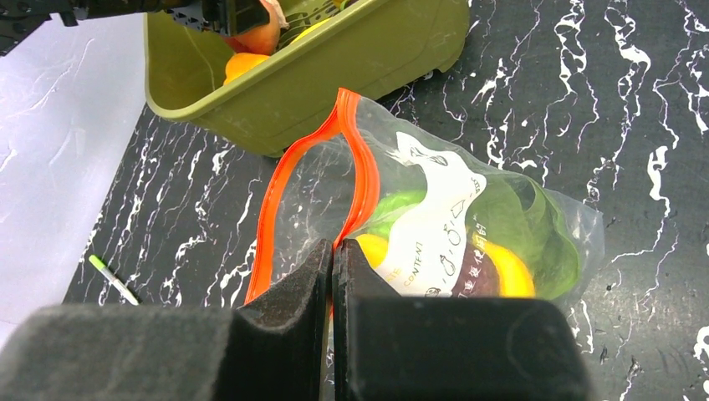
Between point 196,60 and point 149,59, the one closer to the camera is point 149,59.
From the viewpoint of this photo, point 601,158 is 35 cm away.
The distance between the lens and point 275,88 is 38 cm.
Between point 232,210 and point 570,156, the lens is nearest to point 570,156.
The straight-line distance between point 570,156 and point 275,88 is 31 cm.
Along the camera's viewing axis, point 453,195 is 18 cm out.
